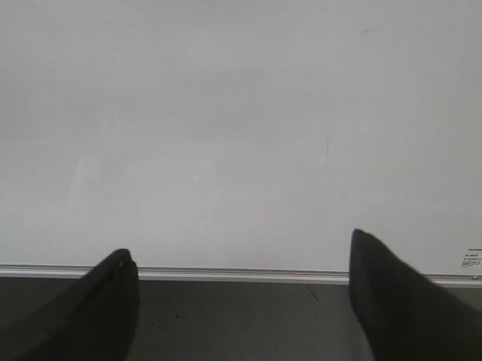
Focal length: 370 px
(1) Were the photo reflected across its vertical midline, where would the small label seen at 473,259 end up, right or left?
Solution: left
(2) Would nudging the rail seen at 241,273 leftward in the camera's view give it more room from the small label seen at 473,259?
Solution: yes
